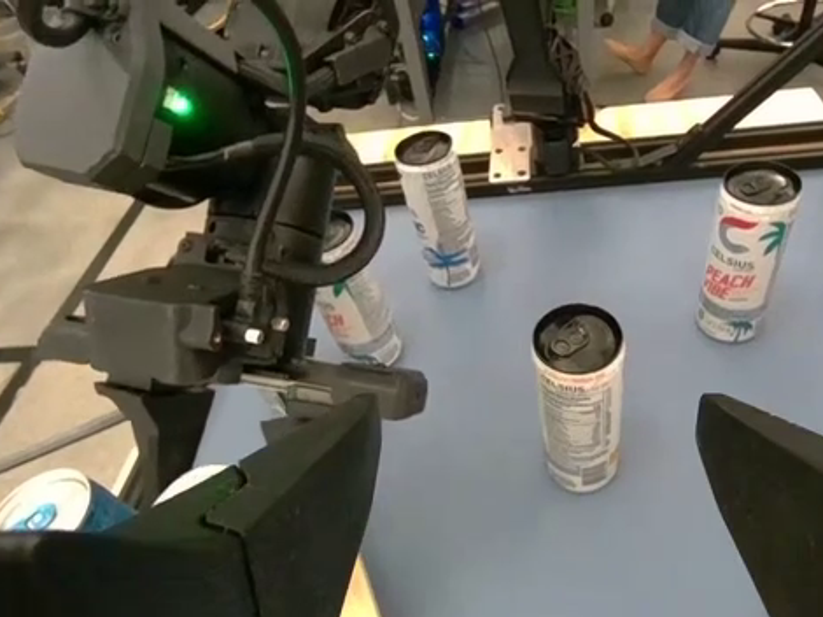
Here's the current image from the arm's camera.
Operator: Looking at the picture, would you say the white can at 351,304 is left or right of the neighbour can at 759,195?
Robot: left
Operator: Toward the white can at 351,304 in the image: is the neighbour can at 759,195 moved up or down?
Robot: down
